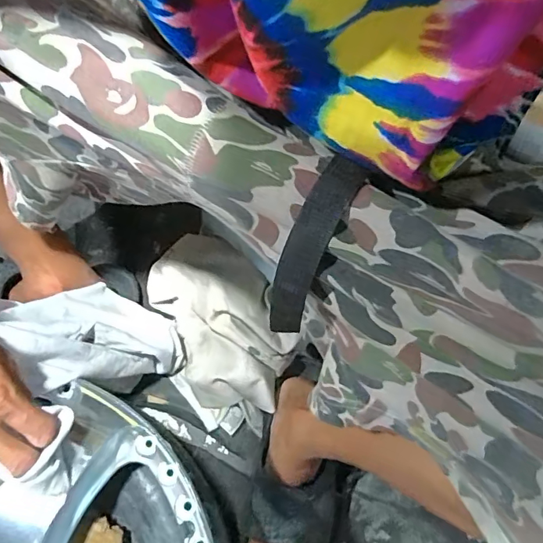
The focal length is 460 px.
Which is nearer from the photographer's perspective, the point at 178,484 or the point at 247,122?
the point at 247,122

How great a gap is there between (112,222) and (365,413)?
52.6 cm

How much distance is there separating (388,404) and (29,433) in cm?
26.5

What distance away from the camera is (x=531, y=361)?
0.233 metres

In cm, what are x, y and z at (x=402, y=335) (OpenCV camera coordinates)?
(7.6, 3.7, 26.9)

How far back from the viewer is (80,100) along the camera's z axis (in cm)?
30.6

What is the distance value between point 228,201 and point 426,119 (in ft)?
0.435

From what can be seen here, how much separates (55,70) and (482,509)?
0.401 meters

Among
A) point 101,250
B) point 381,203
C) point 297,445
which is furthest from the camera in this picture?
point 101,250

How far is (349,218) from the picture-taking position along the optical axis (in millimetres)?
268

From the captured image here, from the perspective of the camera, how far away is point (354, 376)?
0.347 m

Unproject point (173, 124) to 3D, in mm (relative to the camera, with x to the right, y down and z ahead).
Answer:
(-64, -96, 300)

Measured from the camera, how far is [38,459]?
0.348m

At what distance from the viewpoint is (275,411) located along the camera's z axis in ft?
1.945

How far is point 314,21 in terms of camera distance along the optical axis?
206 millimetres

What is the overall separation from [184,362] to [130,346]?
0.378ft

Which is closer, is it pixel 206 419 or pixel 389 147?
pixel 389 147

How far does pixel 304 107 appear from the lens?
263 millimetres

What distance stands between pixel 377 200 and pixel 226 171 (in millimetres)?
95

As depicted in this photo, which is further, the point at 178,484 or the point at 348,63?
the point at 178,484

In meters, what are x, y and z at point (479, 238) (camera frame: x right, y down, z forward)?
(0.126, -0.020, 0.281)

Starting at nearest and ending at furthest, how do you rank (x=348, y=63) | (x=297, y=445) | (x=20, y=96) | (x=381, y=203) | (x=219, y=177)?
(x=348, y=63) → (x=381, y=203) → (x=219, y=177) → (x=20, y=96) → (x=297, y=445)

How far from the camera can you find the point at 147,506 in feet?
1.527
